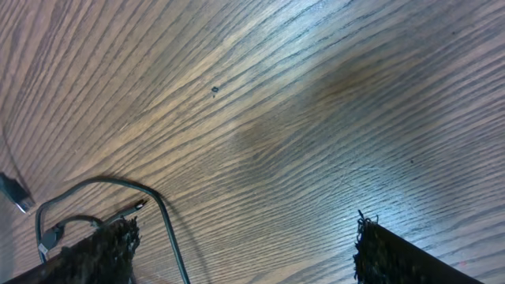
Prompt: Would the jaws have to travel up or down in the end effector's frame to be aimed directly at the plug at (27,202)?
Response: To aim directly at the plug at (27,202), the end effector must shift, in its own frame, down.

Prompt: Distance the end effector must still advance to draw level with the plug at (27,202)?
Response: The fingertips would draw level with the plug at (27,202) after a forward move of 16.0 centimeters.

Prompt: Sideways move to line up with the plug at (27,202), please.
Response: For the fingers to line up with the plug at (27,202), the hand should shift 25.5 centimeters to the left.

